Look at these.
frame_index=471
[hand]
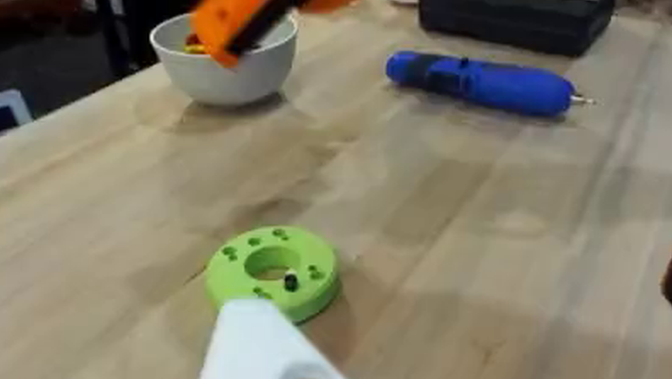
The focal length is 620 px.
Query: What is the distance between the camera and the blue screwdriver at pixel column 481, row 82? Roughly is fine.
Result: about 640 millimeters
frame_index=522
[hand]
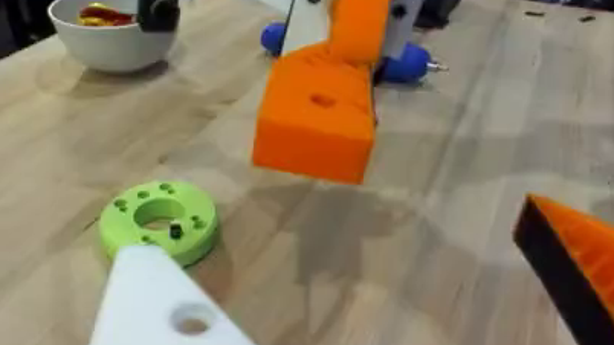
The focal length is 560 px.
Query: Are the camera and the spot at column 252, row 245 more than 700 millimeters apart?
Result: no
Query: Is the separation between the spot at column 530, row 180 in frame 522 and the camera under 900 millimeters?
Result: yes
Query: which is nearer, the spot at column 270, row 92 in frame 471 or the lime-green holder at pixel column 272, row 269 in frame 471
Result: the lime-green holder at pixel column 272, row 269 in frame 471
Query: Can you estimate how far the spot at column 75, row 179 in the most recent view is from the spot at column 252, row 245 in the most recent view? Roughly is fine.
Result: about 178 millimeters
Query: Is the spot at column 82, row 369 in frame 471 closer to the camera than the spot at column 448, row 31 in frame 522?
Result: yes
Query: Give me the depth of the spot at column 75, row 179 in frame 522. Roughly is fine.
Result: about 474 millimeters
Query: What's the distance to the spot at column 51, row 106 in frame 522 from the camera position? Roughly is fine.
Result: about 581 millimeters
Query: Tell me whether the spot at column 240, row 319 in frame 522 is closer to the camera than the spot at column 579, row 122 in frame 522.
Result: yes
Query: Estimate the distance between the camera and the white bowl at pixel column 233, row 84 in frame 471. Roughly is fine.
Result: about 631 millimeters
